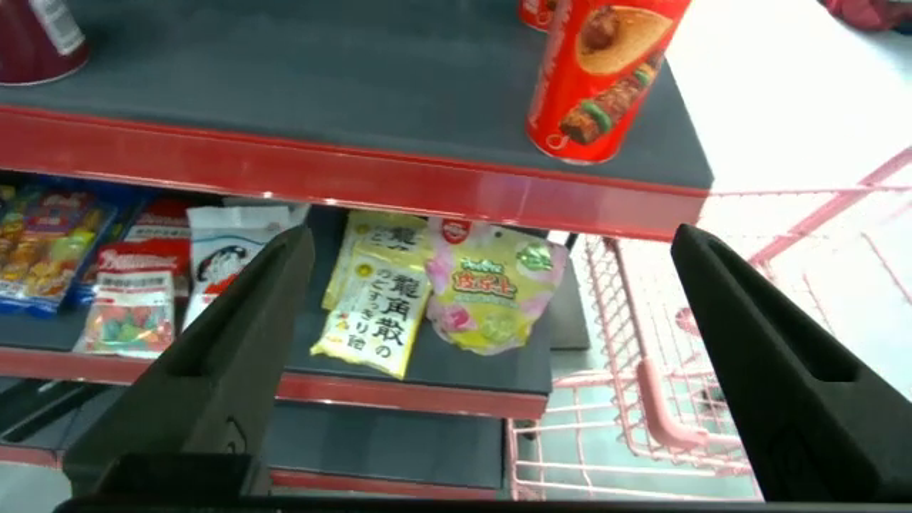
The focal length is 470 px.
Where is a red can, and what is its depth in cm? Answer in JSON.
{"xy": [609, 36], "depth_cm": 23.6}
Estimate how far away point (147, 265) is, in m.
0.645
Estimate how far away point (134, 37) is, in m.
0.340
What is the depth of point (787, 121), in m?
2.062
